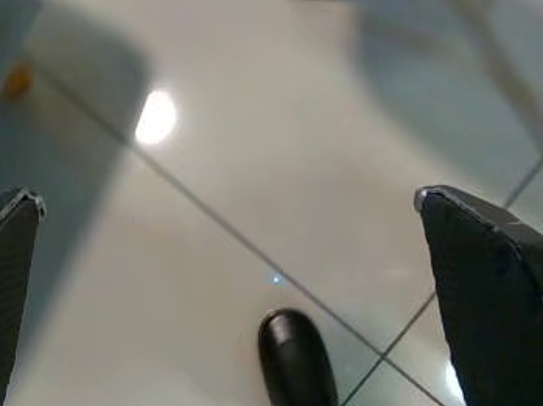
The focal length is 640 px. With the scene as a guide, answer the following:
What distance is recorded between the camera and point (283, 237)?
742 mm

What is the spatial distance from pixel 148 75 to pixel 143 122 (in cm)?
6.0

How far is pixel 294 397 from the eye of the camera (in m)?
0.667

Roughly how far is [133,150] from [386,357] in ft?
1.216

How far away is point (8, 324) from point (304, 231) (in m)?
0.656

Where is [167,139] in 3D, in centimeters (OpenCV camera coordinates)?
(-12.6, -7.7, 75.1)

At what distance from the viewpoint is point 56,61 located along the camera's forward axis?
0.768m

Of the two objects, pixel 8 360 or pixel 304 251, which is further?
pixel 304 251

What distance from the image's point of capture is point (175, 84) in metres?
0.759

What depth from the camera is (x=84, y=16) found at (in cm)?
77.1

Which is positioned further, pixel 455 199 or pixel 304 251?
pixel 304 251

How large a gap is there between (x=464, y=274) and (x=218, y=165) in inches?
25.75

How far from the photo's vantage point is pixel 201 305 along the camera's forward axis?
2.386 feet

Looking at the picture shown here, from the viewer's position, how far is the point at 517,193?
30.26 inches

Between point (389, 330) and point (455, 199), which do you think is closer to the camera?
point (455, 199)

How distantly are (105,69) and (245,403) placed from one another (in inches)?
16.76

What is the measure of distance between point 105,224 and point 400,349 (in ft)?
1.186

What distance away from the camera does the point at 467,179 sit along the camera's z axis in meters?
0.760

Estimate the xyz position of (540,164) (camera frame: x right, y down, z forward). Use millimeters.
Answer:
(307, -47, 774)

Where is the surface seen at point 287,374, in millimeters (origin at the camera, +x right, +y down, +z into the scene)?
(14, 174, 674)

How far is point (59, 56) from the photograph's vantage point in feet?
2.522
